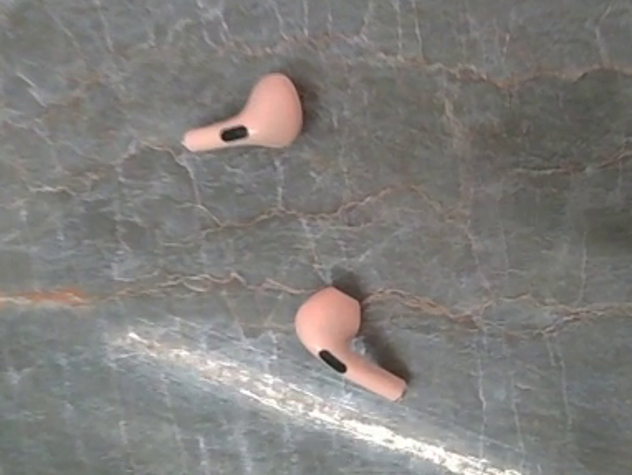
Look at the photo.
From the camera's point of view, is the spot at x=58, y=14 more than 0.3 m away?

No

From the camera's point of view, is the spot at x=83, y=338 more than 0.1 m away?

Yes

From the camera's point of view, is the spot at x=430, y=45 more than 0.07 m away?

Yes

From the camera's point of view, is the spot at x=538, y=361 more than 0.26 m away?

No

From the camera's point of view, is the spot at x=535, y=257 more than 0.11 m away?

Yes

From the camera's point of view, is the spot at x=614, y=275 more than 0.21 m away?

No

